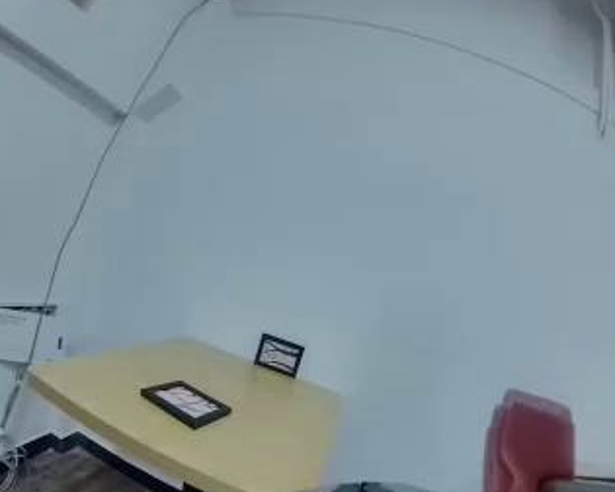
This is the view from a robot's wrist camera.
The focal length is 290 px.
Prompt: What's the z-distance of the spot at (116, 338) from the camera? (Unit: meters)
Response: 1.08

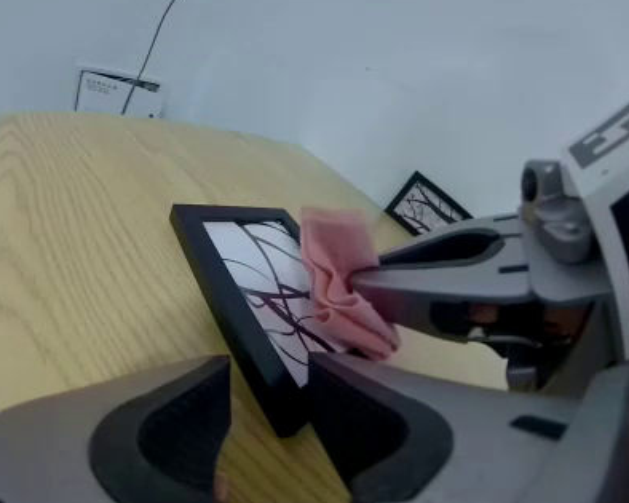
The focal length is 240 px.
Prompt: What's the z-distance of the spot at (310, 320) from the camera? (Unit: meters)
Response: 0.15

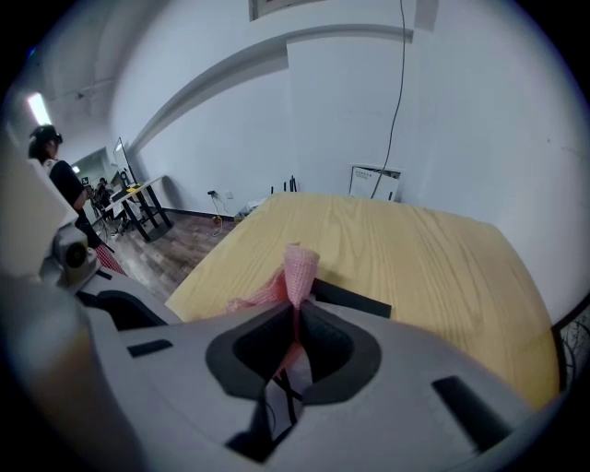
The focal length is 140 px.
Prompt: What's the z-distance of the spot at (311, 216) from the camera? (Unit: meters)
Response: 0.24

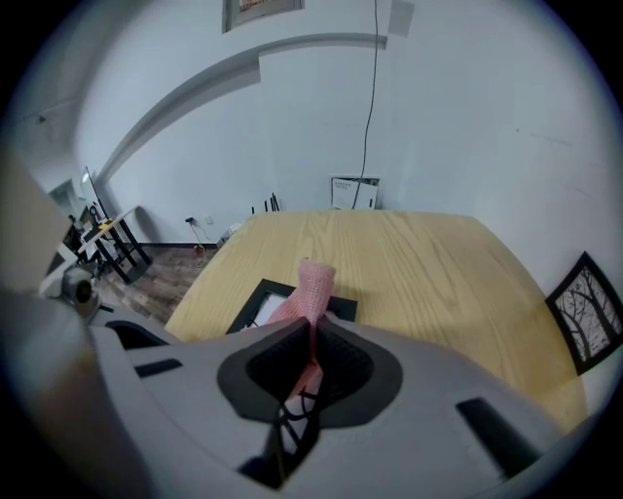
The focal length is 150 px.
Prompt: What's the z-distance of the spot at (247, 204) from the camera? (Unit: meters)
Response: 1.02

